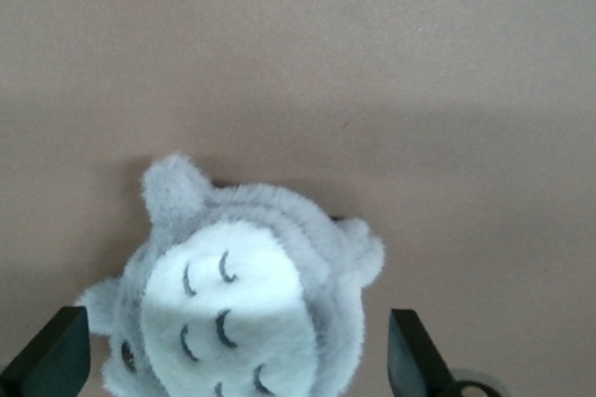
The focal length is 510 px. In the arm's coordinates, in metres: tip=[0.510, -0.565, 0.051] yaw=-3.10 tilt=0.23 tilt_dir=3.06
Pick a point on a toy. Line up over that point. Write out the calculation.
Toy: pixel (230, 331)
Spot straight below the gripper: (238, 338)
Error right in the picture ≈ -0.005 m
Error up in the picture ≈ 0.010 m
Picture right, in the arm's axes = (cos(yaw), sin(yaw)) = (cos(-3.10), sin(-3.10)) = (-0.999, -0.042)
Picture up, in the arm's axes = (-sin(yaw), cos(yaw)) = (0.042, -0.999)
Move = error right * picture right + error up * picture up = -0.005 * (-0.999, -0.042) + 0.010 * (0.042, -0.999) = (0.005, -0.010) m
Target = tip + move = (0.510, -0.565) + (0.005, -0.010) = (0.515, -0.575) m
Length of the move = sqrt(0.005^2 + (-0.010)^2) = 0.011 m
Lined up already (within 0.02 m)? 0.011 < 0.02, so yes
